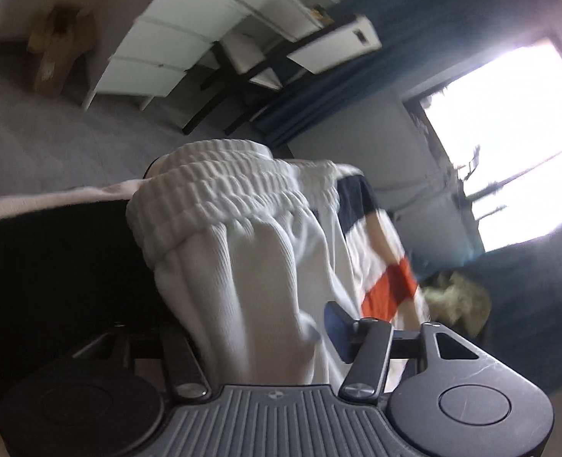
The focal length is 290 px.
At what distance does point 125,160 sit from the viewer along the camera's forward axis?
0.937 meters

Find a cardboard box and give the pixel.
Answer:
[59, 45]

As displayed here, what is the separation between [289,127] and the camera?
5.881ft

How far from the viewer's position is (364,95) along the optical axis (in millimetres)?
1633

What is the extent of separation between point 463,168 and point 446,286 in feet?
2.205

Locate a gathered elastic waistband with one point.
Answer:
(220,198)

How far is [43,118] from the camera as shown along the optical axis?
0.699 metres

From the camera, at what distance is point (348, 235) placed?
480 millimetres

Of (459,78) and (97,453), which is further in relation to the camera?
(459,78)

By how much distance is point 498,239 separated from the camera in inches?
58.37

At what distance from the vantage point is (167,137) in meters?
1.156

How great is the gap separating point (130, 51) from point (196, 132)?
60.2 cm

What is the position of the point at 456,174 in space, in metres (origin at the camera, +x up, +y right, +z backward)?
(0.313, 0.974, -1.384)

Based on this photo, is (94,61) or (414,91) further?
(414,91)

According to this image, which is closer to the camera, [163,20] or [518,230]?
[163,20]

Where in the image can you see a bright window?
(503, 144)

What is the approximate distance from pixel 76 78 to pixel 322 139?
59.40 inches

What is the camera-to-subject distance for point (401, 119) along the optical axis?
63.92 inches

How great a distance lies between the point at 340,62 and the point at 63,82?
1.230 meters

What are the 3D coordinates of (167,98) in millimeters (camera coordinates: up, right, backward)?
(645, -552, -1250)
